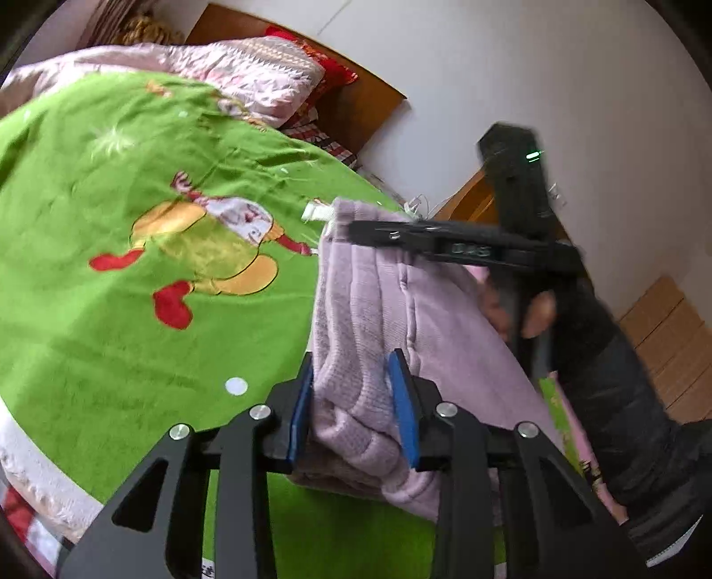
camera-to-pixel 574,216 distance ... 147.9cm
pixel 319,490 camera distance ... 10.7cm
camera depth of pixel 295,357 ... 15.0cm
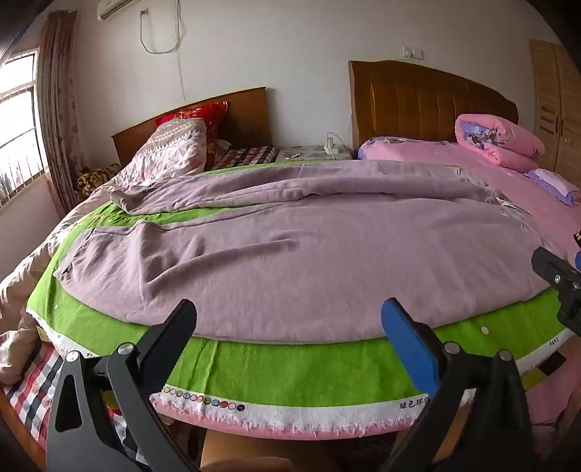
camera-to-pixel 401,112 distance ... 125.8cm
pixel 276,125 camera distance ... 151.8cm
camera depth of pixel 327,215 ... 30.3cm
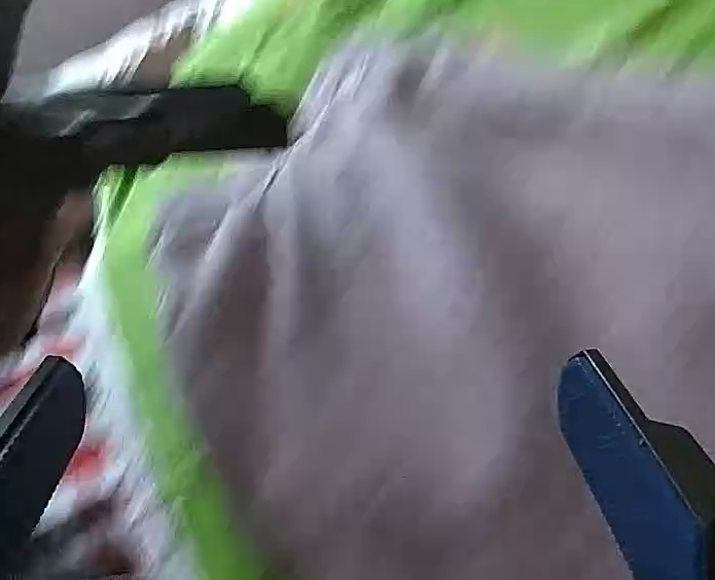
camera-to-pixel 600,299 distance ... 19.8cm
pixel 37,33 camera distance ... 181.4cm
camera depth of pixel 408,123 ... 29.0cm
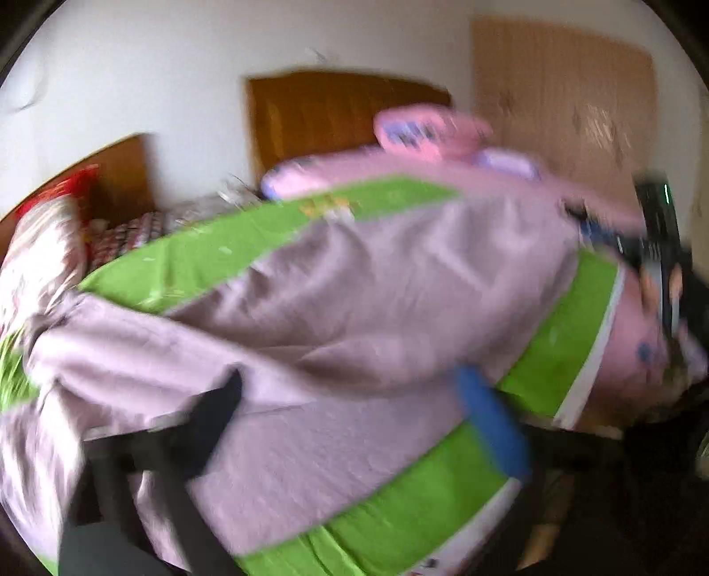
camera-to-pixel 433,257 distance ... 31.7cm
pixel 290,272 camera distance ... 28.8cm
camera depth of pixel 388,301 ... 25.5cm
